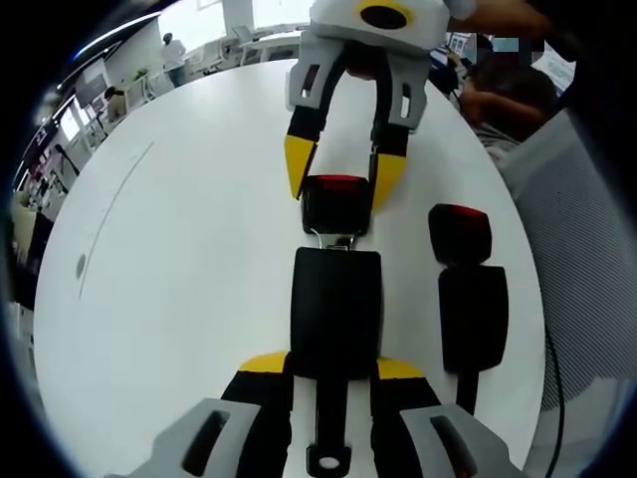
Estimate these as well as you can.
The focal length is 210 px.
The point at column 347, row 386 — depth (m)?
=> about 0.11 m
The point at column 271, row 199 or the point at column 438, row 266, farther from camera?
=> the point at column 271, row 199
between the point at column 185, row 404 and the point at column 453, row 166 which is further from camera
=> the point at column 453, row 166
